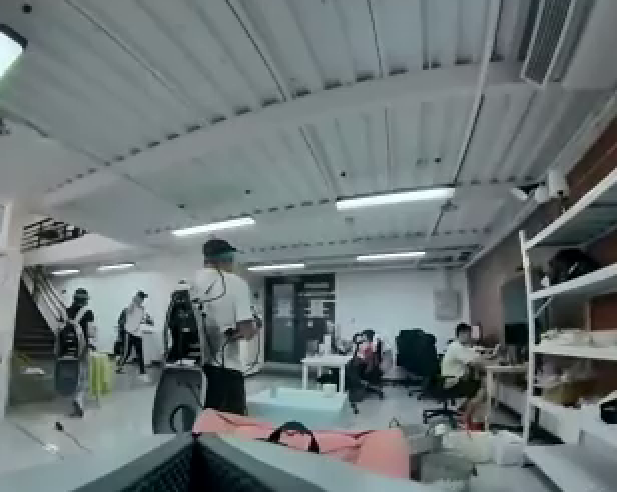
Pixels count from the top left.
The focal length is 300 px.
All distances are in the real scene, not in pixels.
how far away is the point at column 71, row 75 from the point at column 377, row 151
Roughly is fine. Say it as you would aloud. two hundred eighty-nine centimetres
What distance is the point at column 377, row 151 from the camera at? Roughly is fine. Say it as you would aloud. three hundred twenty-seven centimetres
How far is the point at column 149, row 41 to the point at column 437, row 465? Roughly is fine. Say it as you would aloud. three hundred forty-one centimetres
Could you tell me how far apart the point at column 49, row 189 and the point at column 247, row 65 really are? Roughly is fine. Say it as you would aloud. three hundred seventeen centimetres
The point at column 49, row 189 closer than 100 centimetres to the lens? no
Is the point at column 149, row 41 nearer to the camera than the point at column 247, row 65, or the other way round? the point at column 149, row 41
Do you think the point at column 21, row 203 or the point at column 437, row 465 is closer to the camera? the point at column 437, row 465
